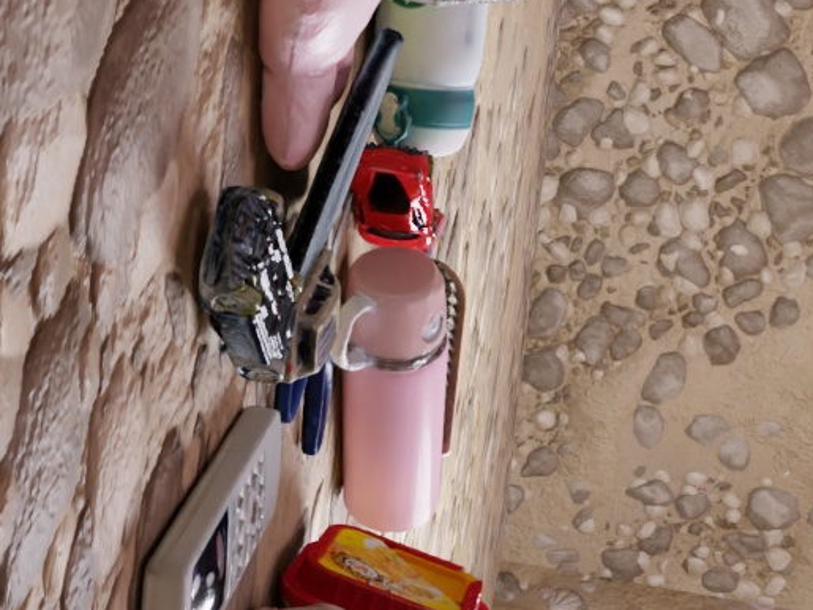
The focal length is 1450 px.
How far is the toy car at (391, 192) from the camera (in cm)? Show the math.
Edges: (395, 146), (395, 247)
Physical span across the view ≈ 6.0 cm
Span in the image = 247 − 146 = 101 px
Distance from the camera = focal length × physical span ÷ span in the image = 1450 × 6.0 ÷ 101 = 86.1 cm
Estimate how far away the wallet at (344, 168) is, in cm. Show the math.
Edges: (394, 29), (295, 274)
Physical span across the view ≈ 12.2 cm
Span in the image = √((394 − 295)² + (274 − 29)²) = 264 px
Distance from the camera = focal length × physical span ÷ span in the image = 1450 × 12.2 ÷ 264 = 67.0 cm
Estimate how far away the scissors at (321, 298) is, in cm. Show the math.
Edges: (345, 200), (321, 449)
Physical span across the view ≈ 13.4 cm
Span in the image = √((345 − 321)² + (449 − 200)²) = 250 px
Distance from the camera = focal length × physical span ÷ span in the image = 1450 × 13.4 ÷ 250 = 77.7 cm
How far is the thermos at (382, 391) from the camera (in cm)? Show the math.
Edges: (393, 248), (384, 532)
Physical span across the view ≈ 17.8 cm
Span in the image = √((393 − 384)² + (532 − 248)²) = 284 px
Distance from the camera = focal length × physical span ÷ span in the image = 1450 × 17.8 ÷ 284 = 90.9 cm
